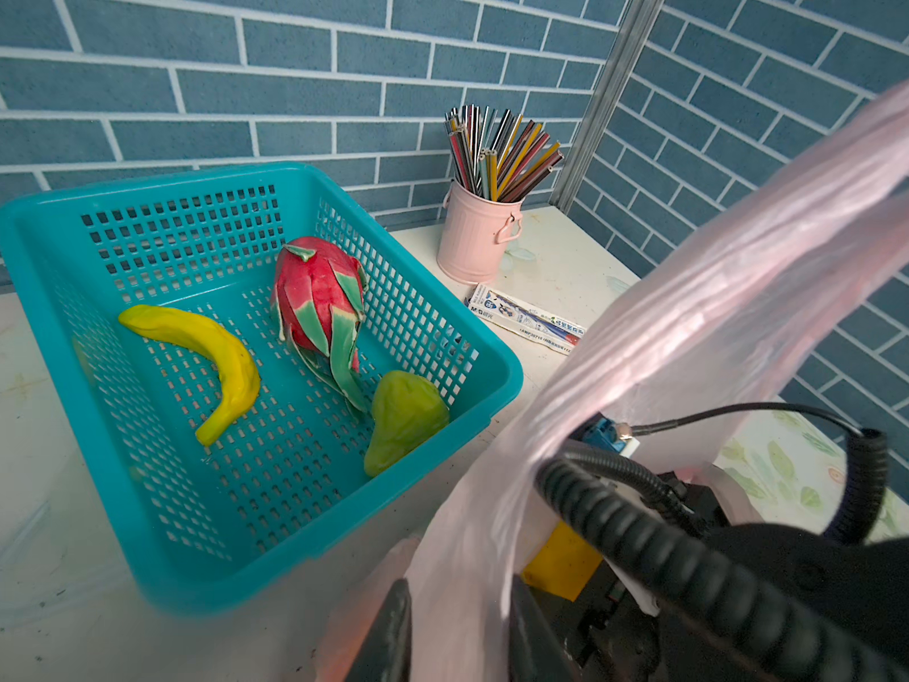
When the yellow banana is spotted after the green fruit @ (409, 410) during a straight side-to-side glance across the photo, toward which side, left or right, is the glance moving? Left.
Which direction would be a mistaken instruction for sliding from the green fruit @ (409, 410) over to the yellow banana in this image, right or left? Right.
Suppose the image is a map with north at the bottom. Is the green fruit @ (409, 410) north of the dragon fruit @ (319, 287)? Yes.
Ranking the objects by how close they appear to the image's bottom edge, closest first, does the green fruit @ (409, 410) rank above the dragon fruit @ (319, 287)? Yes.
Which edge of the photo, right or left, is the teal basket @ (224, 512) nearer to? Left.
